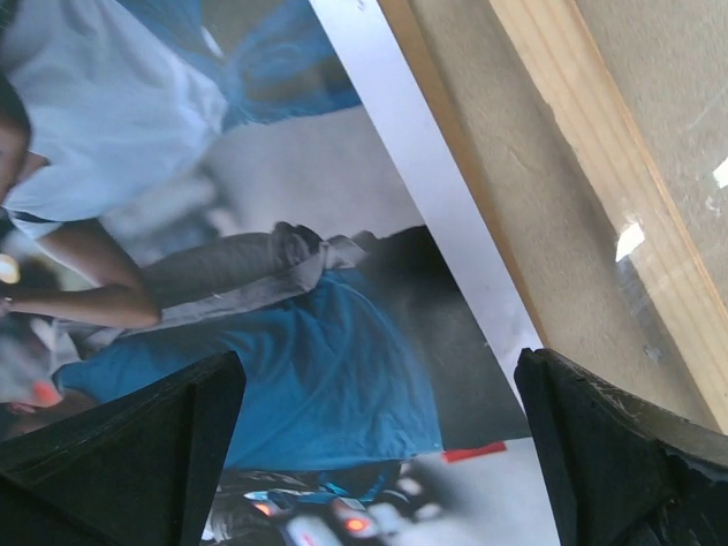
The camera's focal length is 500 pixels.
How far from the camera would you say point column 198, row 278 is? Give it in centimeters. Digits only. 17.0
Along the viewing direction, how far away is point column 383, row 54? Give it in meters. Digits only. 0.134
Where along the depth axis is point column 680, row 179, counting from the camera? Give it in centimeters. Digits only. 13.7
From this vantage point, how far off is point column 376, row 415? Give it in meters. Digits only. 0.180
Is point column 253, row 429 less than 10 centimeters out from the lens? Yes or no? No.
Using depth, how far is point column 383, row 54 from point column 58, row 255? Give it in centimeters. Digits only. 12.6
